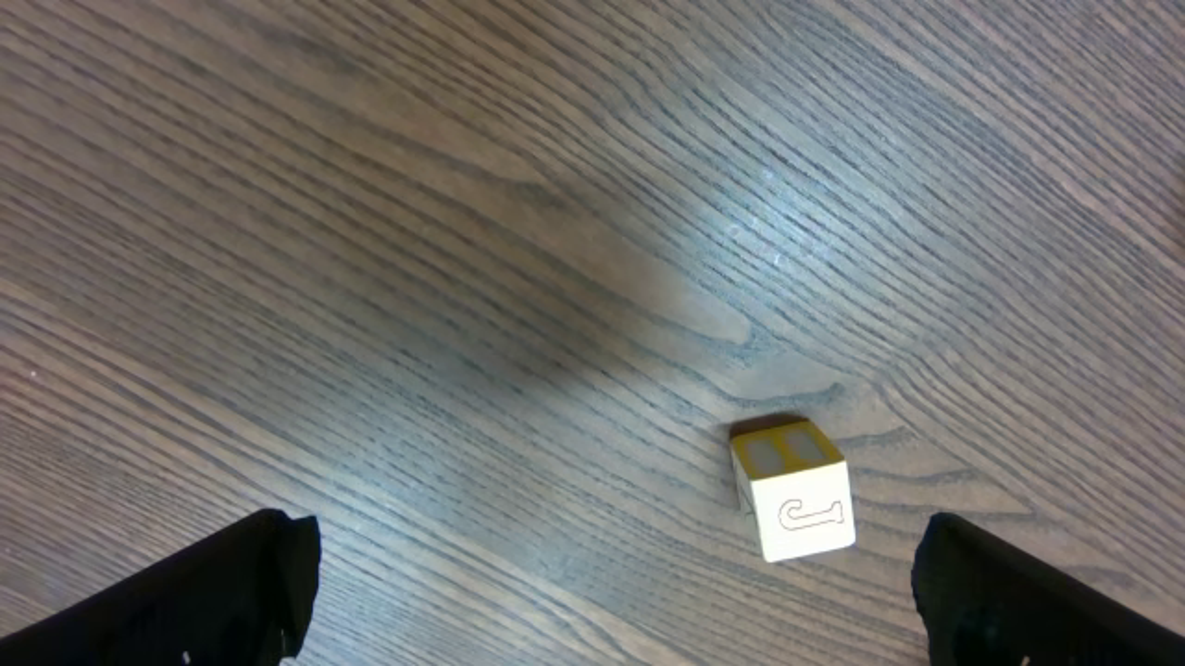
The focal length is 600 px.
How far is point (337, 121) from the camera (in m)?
0.18
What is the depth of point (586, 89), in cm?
17.7
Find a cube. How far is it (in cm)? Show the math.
Pixel: (787, 461)
Opposite edges: (781, 426), (808, 554)
Size in the image = √((808 - 781)² + (554 - 426)²) = 131 px
Real size ≈ 4.1 cm
Depth = focal length · real size / size in the image = 600 · 4.1 / 131 = 18.8 cm
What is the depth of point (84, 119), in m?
0.18
